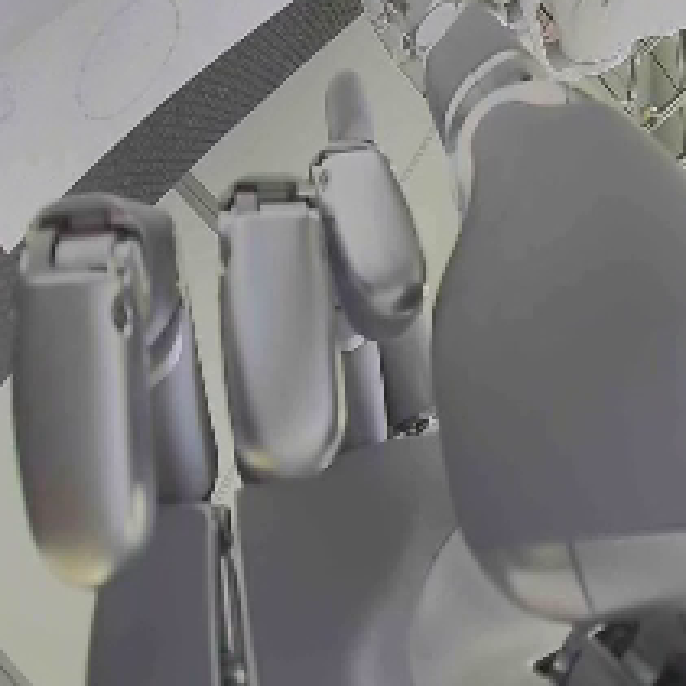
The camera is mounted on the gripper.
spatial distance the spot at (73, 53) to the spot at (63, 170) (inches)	2.7
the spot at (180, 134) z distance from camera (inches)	12.9
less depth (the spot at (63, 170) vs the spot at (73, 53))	spot at (73, 53)
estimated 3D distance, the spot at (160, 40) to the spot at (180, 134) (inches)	4.6
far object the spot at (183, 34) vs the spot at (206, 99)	spot at (206, 99)
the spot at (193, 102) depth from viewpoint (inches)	12.1
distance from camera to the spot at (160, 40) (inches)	8.4
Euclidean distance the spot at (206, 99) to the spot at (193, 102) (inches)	0.8
